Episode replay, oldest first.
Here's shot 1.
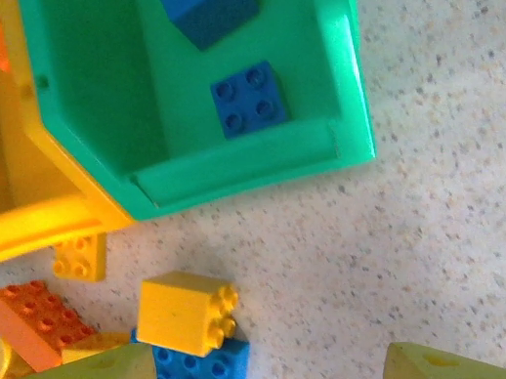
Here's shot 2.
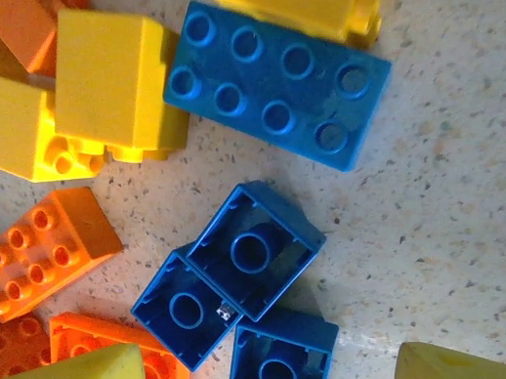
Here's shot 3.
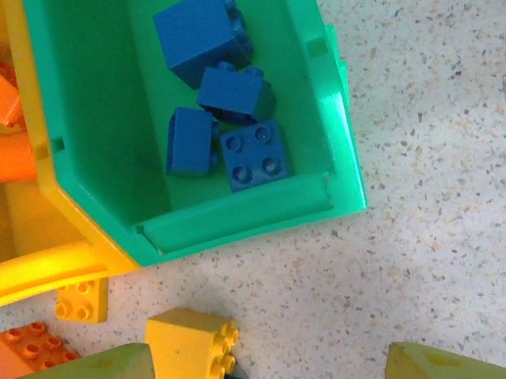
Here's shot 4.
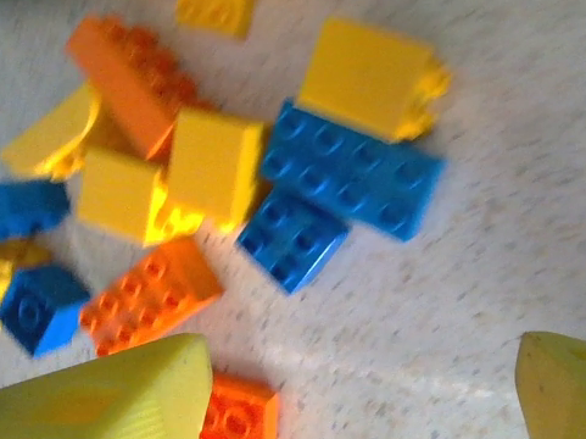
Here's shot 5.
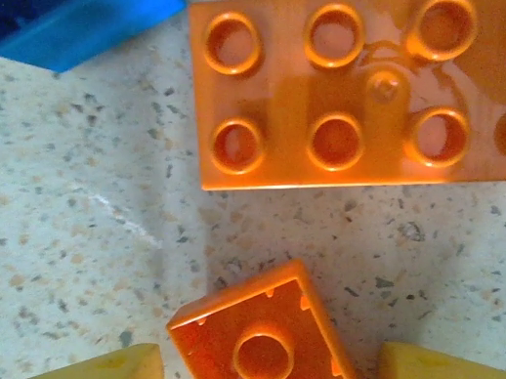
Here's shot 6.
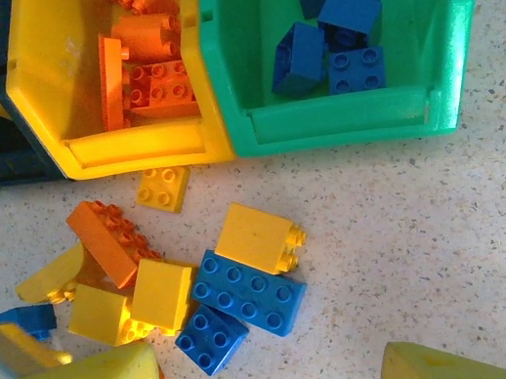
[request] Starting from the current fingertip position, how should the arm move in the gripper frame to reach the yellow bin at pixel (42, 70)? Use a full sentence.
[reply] Seen from the gripper's frame, the fingertips reach the yellow bin at pixel (42, 70) by moving 13.7 cm to the left, 5.2 cm up and 17.9 cm forward.
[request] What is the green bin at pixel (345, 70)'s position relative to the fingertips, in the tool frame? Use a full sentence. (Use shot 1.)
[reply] Along the gripper's own axes, the green bin at pixel (345, 70) is offset from the fingertips by 2.6 cm to the right, 6.1 cm up and 7.1 cm forward.
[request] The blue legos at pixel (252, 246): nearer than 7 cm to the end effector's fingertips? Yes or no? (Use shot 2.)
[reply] yes
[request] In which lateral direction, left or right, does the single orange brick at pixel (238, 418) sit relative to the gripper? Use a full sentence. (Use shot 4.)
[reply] Aligning the TCP with the single orange brick at pixel (238, 418) requires a shift to the left.
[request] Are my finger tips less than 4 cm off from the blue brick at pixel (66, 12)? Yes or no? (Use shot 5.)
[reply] no
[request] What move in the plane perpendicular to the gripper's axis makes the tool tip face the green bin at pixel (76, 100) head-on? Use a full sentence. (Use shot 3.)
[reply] Getting the TCP in line with the green bin at pixel (76, 100) takes 8.5 cm to the left and 4.6 cm up.
